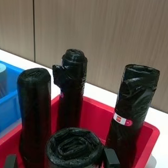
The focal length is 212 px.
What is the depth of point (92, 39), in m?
0.51
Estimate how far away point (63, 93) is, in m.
0.34
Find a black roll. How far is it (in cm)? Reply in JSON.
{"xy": [73, 162], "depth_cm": 15.1}
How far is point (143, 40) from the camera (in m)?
0.43
